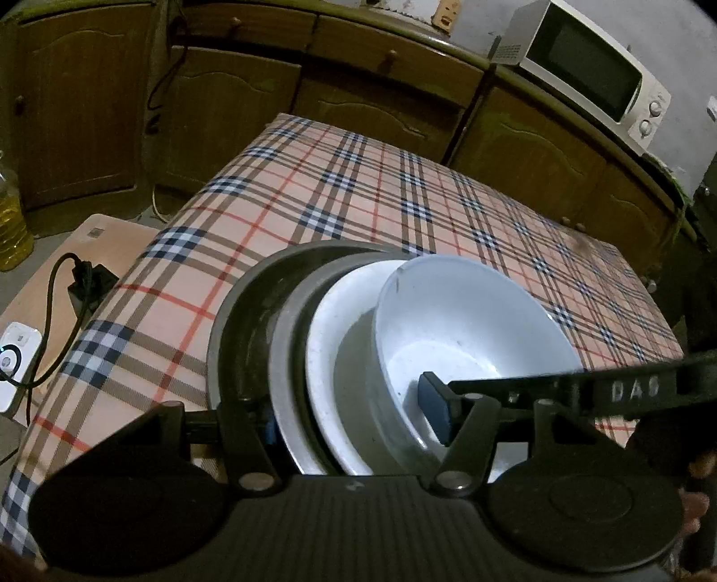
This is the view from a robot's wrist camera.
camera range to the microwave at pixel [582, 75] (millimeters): 538
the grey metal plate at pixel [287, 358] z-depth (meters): 0.124
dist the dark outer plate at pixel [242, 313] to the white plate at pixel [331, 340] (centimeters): 6.0
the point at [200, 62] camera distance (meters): 0.571
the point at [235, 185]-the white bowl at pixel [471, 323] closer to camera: white bowl at pixel [471, 323]
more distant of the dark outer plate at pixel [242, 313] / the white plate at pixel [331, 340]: dark outer plate
